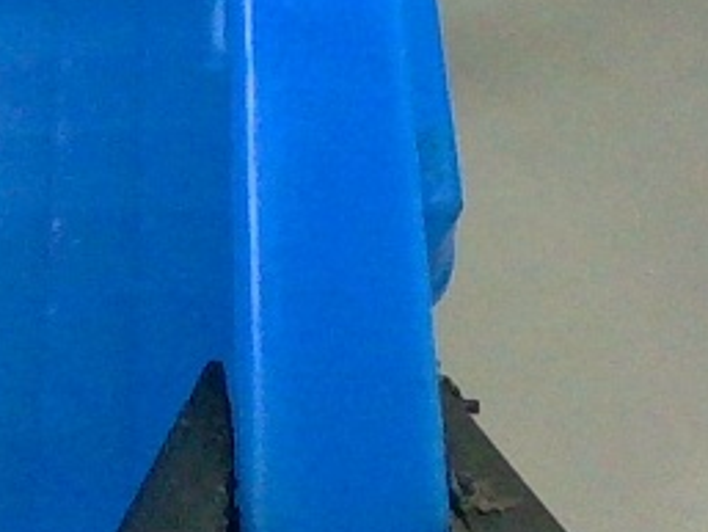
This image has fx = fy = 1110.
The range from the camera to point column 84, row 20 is twenty-seven centimetres.
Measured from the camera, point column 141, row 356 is twenty-four centimetres away.
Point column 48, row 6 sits twenty-seven centimetres from the camera.
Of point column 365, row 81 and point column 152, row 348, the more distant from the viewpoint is point column 152, row 348.
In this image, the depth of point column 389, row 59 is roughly nine centimetres.
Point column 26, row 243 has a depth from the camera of twenty-five centimetres.
